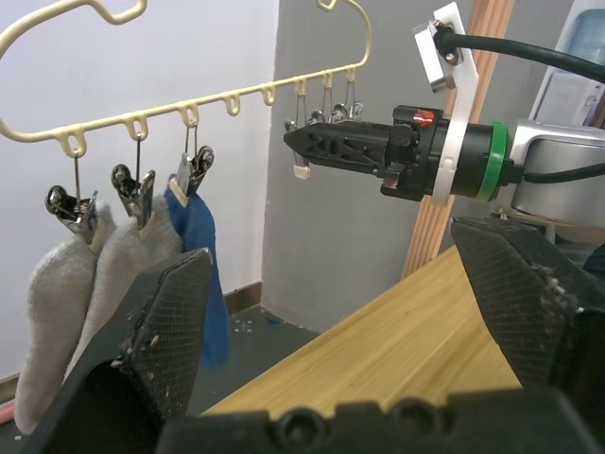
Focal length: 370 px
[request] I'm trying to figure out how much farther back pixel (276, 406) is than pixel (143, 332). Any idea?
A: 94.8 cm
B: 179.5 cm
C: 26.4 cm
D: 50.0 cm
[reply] C
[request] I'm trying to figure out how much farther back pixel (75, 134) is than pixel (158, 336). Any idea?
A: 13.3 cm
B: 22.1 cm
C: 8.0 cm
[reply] A
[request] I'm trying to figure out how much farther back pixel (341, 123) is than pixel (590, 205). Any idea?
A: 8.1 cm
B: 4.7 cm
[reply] B
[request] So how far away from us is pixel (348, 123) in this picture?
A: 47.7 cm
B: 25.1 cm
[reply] B
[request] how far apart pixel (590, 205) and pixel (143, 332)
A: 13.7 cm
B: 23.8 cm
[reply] B
